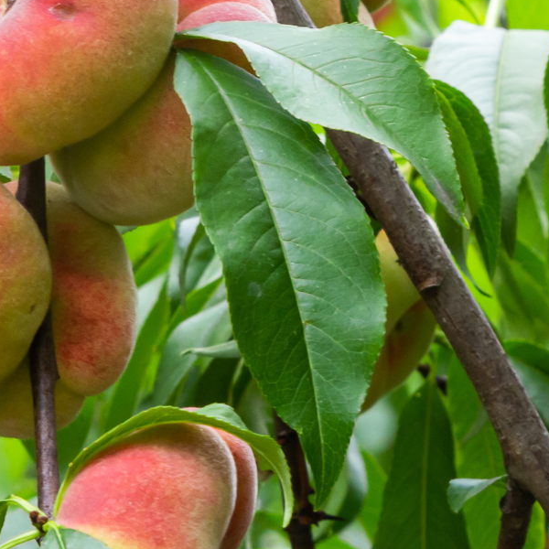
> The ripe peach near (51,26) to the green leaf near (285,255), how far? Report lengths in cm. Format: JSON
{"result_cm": 7.8}
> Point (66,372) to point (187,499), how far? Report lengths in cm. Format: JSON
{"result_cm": 5.1}
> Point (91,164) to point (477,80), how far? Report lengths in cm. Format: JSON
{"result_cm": 20.0}
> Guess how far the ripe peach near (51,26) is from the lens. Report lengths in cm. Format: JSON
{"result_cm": 38.7}
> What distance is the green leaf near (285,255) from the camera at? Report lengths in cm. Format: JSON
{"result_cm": 38.6}
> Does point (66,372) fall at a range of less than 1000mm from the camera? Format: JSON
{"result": true}
